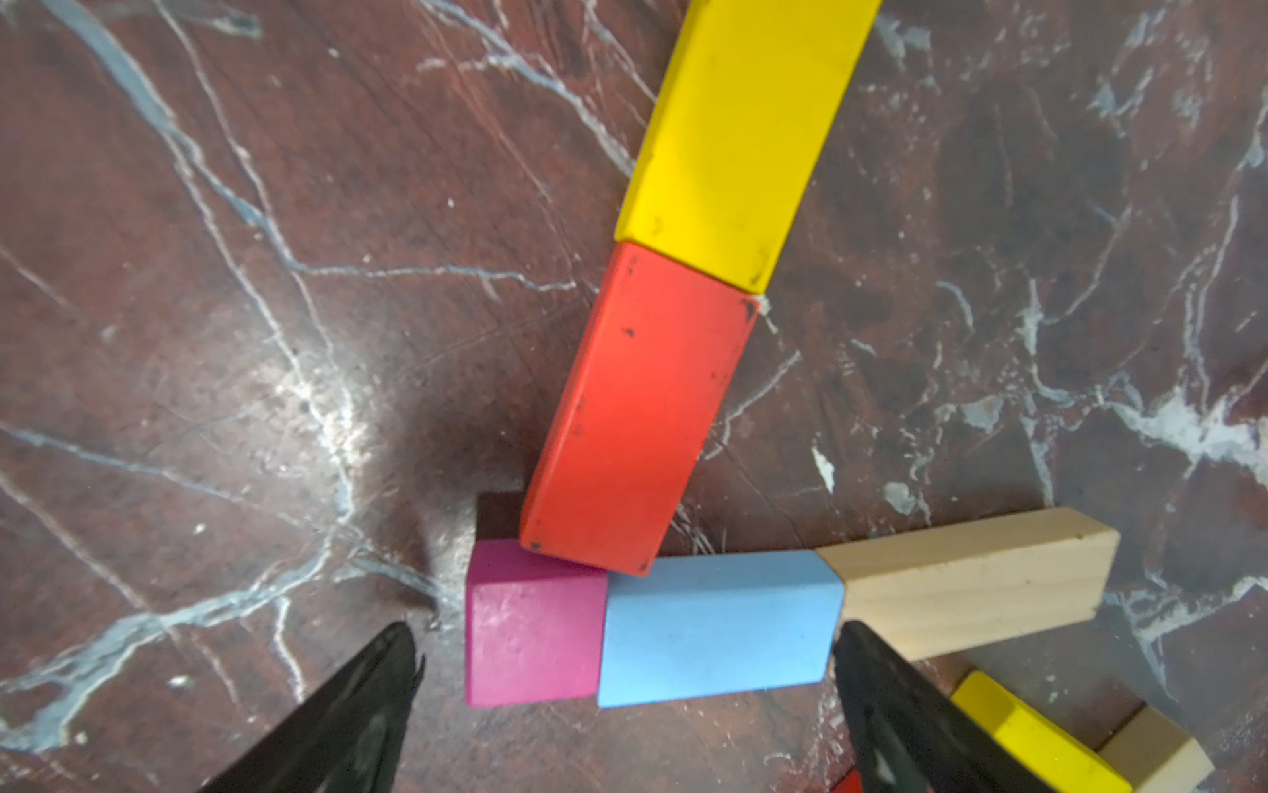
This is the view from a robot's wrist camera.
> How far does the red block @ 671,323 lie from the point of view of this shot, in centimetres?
8.5 centimetres
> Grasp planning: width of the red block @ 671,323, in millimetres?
30 millimetres
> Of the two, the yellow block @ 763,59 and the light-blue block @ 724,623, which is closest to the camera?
the yellow block
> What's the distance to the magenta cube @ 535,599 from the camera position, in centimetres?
9.4 centimetres
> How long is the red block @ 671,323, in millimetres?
60 millimetres
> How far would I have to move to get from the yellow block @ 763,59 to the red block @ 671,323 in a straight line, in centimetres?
4.4 centimetres
